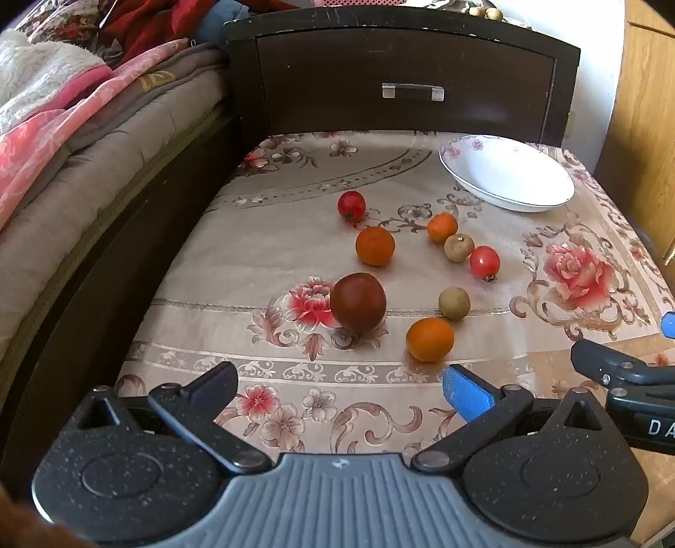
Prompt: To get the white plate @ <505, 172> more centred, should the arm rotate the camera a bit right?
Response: yes

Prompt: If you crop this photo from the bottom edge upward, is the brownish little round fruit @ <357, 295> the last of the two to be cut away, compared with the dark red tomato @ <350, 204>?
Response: no

